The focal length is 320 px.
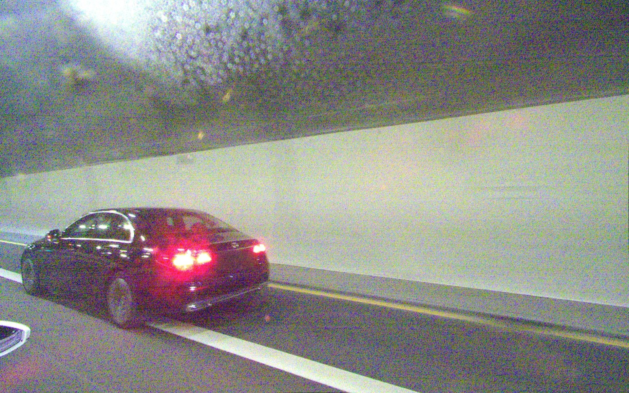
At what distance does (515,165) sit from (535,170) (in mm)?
297

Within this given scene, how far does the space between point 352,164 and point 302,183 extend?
1441mm

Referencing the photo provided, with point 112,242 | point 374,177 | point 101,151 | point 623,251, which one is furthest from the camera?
point 101,151

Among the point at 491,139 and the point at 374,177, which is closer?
the point at 491,139

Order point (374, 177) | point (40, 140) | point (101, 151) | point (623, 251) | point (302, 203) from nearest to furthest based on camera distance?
point (623, 251) → point (374, 177) → point (302, 203) → point (101, 151) → point (40, 140)

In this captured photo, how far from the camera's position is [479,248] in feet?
19.0

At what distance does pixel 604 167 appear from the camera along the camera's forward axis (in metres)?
4.95

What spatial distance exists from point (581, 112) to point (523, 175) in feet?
3.81

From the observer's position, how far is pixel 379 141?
6701 millimetres

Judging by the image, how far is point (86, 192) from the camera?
13.9 metres

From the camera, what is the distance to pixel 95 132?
11887 mm

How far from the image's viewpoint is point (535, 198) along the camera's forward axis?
5427mm

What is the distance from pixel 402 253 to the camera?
6470 millimetres

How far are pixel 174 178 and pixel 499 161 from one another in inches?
363

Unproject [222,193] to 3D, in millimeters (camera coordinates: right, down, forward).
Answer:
(-2683, -254, 9396)

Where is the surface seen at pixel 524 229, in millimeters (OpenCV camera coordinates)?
(3558, 448, 5474)

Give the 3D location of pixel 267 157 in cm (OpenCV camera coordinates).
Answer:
(-123, -113, 835)

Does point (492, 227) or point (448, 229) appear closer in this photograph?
point (492, 227)

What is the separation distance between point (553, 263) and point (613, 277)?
0.72 meters

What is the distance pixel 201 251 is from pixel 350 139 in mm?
4426

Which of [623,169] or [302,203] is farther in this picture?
[302,203]

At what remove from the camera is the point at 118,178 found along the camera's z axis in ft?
40.6

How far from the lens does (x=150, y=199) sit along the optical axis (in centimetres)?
1135
